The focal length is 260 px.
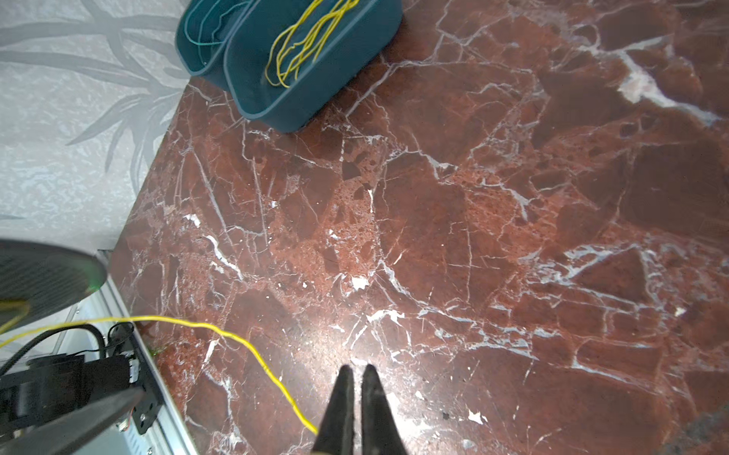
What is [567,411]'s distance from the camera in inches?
7.91

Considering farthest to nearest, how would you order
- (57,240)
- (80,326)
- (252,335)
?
(57,240) > (80,326) > (252,335)

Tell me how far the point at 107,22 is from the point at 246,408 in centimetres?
66.1

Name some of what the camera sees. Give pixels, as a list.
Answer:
- cable (253, 351)

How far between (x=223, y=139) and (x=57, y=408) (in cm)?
42.7

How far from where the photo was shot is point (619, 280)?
198 mm

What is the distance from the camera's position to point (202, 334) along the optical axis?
0.40m

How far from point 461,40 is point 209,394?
0.55 m

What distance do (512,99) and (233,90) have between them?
339 millimetres

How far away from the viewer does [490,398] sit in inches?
8.84

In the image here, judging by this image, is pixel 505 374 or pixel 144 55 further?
pixel 144 55

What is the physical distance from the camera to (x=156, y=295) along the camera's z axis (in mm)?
477

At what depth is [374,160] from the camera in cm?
31.1

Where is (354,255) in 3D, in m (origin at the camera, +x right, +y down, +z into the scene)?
(0.000, 0.030, 0.304)

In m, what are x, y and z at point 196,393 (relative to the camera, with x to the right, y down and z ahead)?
(-0.242, 0.234, 0.392)

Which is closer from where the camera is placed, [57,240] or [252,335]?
[252,335]

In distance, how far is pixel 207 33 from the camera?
0.47 meters

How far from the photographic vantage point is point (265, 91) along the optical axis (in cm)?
40.5
